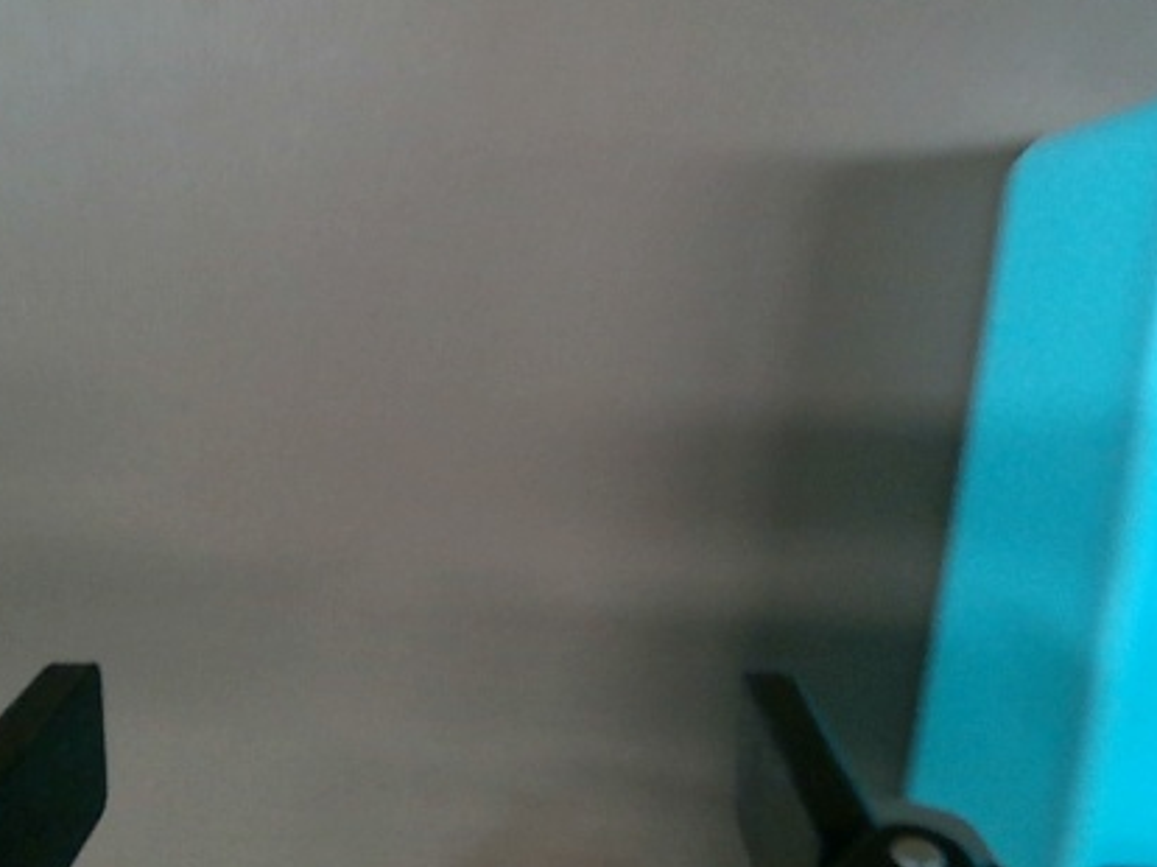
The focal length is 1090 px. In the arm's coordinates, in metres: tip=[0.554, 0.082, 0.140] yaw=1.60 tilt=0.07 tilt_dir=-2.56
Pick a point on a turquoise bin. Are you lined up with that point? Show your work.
Turquoise bin: at (1155, 692)
Where the gripper would land: (478, 478)
Gap right in the image ≈ 0.194 m
Gap up in the image ≈ -0.066 m
Image right, in the arm's axes = (cos(yaw), sin(yaw)) = (cos(1.60), sin(1.60)) = (-0.029, 1.000)
Image up, in the arm's axes = (-sin(yaw), cos(yaw)) = (-1.000, -0.029)
Move = gap right × image right + gap up × image up = 0.194 × (-0.029, 1.000) + (-0.066) × (-1.000, -0.029) = (0.060, 0.196) m
Target = tip + move = (0.554, 0.082) + (0.060, 0.196) = (0.614, 0.278) m
Length of the move = √(0.060² + 0.196²) = 0.205 m
Lined up (within 0.02 m)? 0.205 ≥ 0.02, so no
